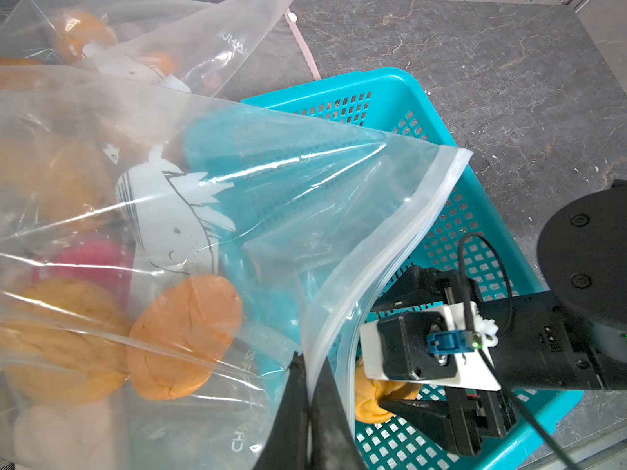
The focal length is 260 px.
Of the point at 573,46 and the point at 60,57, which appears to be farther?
the point at 573,46

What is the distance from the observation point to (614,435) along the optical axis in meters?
0.340

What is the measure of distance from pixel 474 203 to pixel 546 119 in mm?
351

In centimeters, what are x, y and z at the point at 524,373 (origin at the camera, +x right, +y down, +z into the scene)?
(12.3, 7.6, 15.8)

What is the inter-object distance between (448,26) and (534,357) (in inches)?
22.70

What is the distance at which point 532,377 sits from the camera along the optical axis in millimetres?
156

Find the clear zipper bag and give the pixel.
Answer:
(220,183)

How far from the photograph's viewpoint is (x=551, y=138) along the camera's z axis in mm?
464

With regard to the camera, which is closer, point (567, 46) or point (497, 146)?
point (497, 146)

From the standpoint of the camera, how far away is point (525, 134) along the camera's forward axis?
0.456 m

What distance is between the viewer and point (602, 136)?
49.0cm

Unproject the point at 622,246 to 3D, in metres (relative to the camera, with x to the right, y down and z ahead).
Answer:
(0.118, 0.004, 0.102)

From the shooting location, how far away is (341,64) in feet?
1.383

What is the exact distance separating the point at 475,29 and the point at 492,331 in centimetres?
59.4

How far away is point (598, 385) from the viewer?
0.137 m

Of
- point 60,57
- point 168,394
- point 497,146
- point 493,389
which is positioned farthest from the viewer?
point 497,146

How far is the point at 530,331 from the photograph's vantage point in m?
0.162

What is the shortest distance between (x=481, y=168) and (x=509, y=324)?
0.324m
